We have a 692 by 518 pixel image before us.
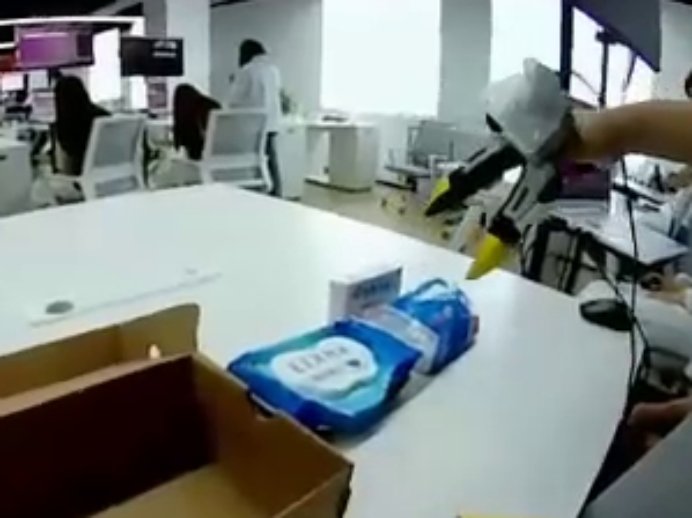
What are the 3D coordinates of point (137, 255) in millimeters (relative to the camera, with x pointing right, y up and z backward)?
(-342, 10, -760)

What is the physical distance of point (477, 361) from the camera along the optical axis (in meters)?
0.56

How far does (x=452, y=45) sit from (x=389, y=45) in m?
0.79

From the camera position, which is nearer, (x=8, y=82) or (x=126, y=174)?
(x=126, y=174)

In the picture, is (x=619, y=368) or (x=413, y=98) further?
(x=413, y=98)

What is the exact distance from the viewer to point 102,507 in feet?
0.91

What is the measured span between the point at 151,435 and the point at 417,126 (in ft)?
16.05

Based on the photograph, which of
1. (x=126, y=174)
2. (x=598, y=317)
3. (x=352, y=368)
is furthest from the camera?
(x=126, y=174)

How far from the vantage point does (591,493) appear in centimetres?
37.2

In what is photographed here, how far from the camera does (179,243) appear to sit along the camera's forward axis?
84.0 cm

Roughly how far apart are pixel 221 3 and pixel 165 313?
7.65m

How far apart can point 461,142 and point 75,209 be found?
3985 mm

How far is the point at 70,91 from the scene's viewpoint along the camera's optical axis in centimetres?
244.6

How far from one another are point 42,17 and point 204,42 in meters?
2.41

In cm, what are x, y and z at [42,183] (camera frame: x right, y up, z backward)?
(-184.4, 52.0, -260.8)

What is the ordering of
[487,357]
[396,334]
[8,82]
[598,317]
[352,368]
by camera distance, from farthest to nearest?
[8,82]
[598,317]
[487,357]
[396,334]
[352,368]

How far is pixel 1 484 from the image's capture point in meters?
0.23

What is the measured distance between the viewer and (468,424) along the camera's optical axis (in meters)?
0.45

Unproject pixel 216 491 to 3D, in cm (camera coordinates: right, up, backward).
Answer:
(-8.7, -16.8, -31.7)

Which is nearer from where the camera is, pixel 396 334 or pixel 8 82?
pixel 396 334

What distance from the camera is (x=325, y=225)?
1.05 metres

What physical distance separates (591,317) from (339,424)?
0.53 m

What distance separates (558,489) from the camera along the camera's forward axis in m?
0.37
